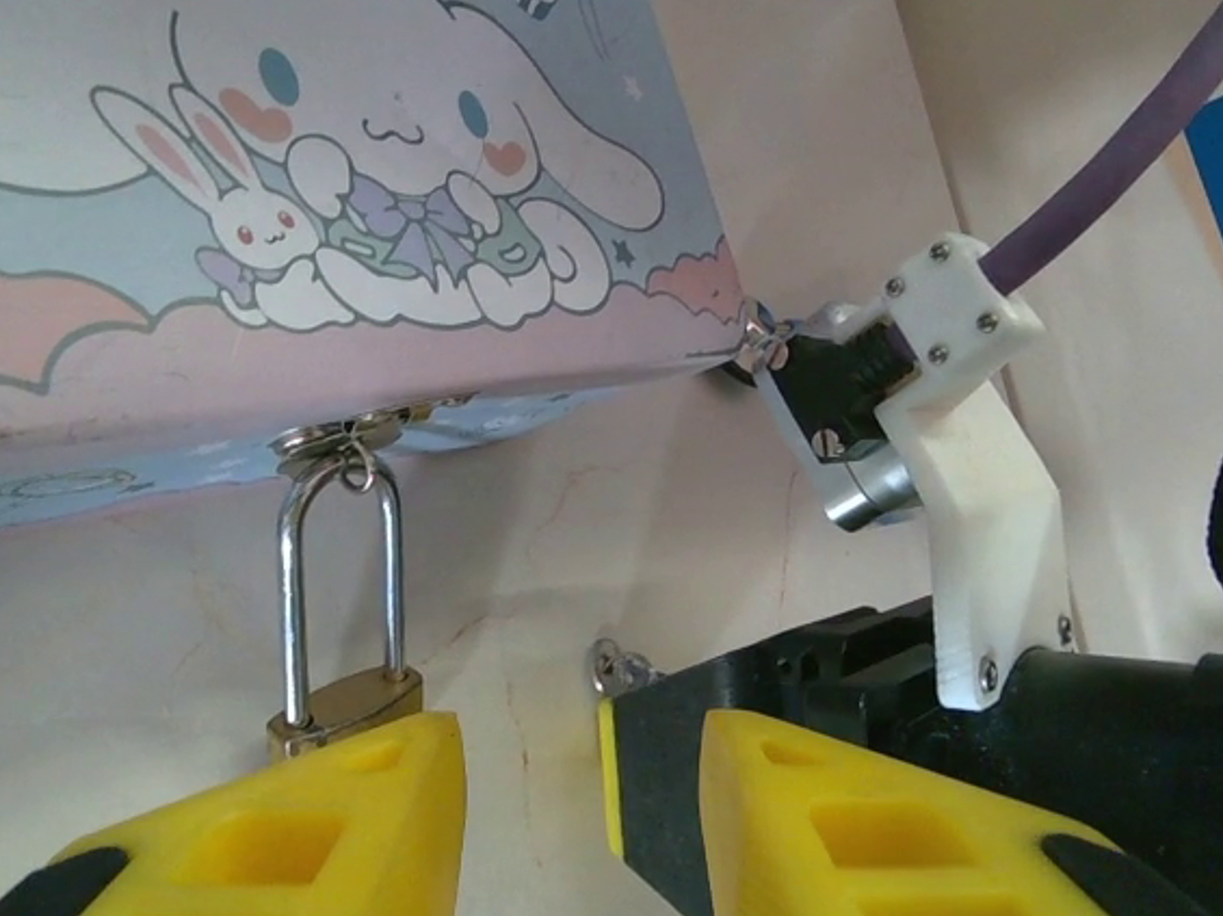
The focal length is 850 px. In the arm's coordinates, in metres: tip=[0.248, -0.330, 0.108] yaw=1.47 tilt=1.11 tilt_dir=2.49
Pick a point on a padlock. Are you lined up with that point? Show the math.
Padlock: pixel (340, 704)
Spot straight below the gripper: (467, 763)
Offset right in the picture ≈ 0.013 m, ignoring height (the point only appears left of the landing spot because of the viewpoint)
Offset up in the picture ≈ 0.013 m
Picture right, in the arm's axes = (cos(yaw), sin(yaw)) = (cos(1.47), sin(1.47)) = (0.101, 0.995)
Picture up, in the arm's axes = (-sin(yaw), cos(yaw)) = (-0.995, 0.101)
Move = offset right * picture right + offset up * picture up = 0.013 * (0.101, 0.995) + 0.013 * (-0.995, 0.101) = (-0.012, 0.014) m
Target = tip + move = (0.248, -0.330) + (-0.012, 0.014) = (0.236, -0.316) m
Distance to move = sqrt((-0.012)^2 + 0.014^2) = 0.018 m
Lined up (within 0.02 m)? 0.018 < 0.02, so yes
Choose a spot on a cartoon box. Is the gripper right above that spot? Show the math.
Cartoon box: pixel (308, 202)
Spot straight below the gripper: (467, 763)
Offset right in the picture ≈ -0.033 m
Offset up in the picture ≈ 0.067 m
Picture right, in the arm's axes = (cos(yaw), sin(yaw)) = (cos(1.47), sin(1.47)) = (0.101, 0.995)
Picture up, in the arm's axes = (-sin(yaw), cos(yaw)) = (-0.995, 0.101)
Move = offset right * picture right + offset up * picture up = -0.033 * (0.101, 0.995) + 0.067 * (-0.995, 0.101) = (-0.070, -0.026) m
Target = tip + move = (0.248, -0.330) + (-0.070, -0.026) = (0.178, -0.356) m
Distance to move = sqrt((-0.070)^2 + (-0.026)^2) = 0.075 m
Lined up (within 0.02 m)? 0.075 >= 0.02, so no
